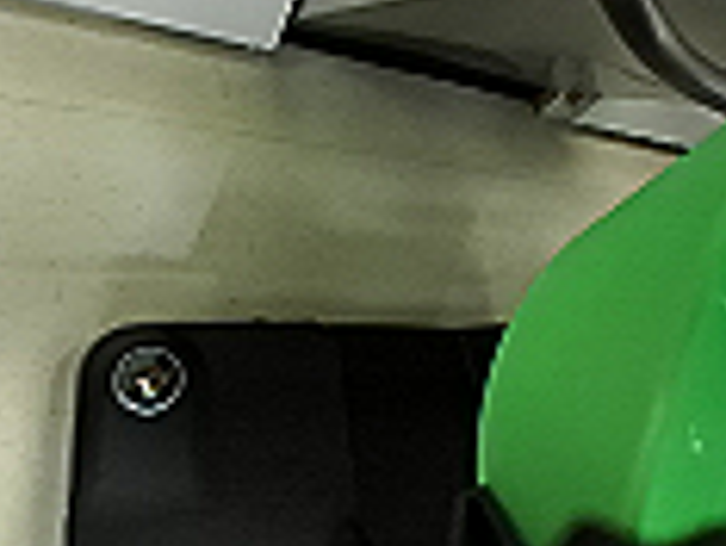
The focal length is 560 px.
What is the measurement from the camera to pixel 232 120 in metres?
0.937

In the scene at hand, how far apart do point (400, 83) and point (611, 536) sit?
1127 mm

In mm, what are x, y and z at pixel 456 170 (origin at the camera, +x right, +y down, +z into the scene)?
(185, -203, 1106)

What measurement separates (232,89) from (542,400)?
934mm

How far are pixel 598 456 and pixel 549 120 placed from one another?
1304mm

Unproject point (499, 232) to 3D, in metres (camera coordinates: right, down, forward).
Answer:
(0.271, -0.080, 1.098)

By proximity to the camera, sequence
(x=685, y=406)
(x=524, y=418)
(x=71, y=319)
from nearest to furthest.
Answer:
(x=524, y=418), (x=685, y=406), (x=71, y=319)

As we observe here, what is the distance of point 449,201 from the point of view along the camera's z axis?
3.513ft

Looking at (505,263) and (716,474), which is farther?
(505,263)

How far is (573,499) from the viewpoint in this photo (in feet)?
0.349

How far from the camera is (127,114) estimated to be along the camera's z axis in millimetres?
869

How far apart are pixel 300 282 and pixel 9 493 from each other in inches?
17.37

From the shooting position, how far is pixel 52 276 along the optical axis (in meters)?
0.755

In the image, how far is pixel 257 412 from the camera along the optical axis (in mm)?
517

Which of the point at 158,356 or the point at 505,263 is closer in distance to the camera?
the point at 158,356

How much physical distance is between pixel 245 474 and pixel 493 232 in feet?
2.428

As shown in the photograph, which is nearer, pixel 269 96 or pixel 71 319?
pixel 71 319

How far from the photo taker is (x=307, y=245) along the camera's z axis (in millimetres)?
913

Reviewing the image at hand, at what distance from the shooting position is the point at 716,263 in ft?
0.286

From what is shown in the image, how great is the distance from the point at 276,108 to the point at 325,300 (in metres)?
0.350

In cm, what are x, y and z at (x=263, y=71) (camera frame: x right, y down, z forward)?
(-17.1, -35.2, 99.6)

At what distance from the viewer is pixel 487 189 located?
3.694ft

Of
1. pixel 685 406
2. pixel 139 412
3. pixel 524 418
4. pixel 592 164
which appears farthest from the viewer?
pixel 592 164
